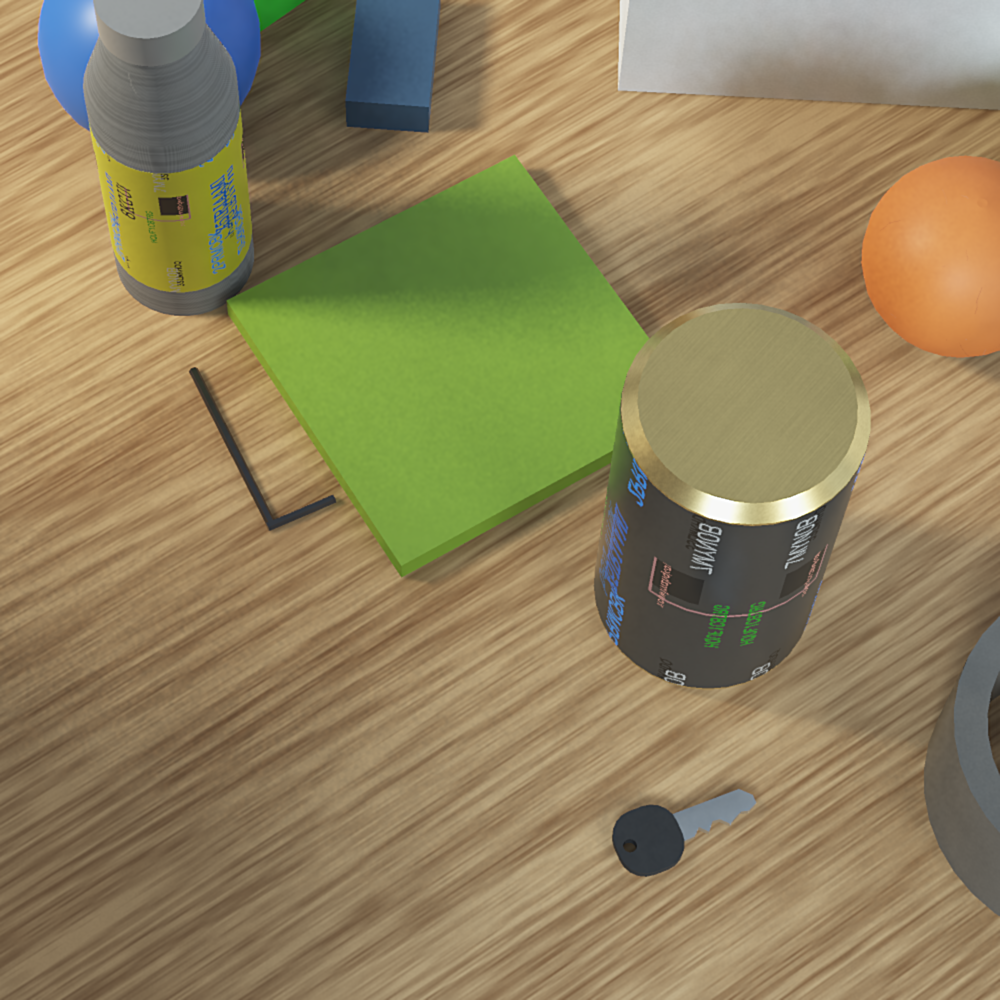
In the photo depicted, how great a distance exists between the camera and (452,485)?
31.97 inches

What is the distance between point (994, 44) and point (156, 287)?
27.9cm

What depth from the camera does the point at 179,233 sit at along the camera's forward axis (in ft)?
2.627

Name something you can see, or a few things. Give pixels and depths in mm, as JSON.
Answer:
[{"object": "key", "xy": [671, 830], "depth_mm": 771}, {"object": "ball", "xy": [939, 257], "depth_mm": 799}]

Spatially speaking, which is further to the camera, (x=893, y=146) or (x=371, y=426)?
(x=893, y=146)

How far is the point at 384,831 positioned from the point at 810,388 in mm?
184

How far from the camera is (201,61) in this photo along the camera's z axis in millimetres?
747

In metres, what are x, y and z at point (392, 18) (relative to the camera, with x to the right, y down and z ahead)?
(-0.035, -0.159, 0.880)

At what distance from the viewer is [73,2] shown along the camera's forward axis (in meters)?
0.820

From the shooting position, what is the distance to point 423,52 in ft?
2.868

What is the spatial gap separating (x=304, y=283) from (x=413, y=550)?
0.099m

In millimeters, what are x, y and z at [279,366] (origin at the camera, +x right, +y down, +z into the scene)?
(-69, -41, 828)

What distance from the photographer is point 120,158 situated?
30.30 inches

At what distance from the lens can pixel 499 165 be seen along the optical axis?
2.833 ft

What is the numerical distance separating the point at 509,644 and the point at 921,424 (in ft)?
0.493

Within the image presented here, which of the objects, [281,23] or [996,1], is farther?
[281,23]

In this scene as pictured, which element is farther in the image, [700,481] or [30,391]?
[30,391]

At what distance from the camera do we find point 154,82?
2.436ft
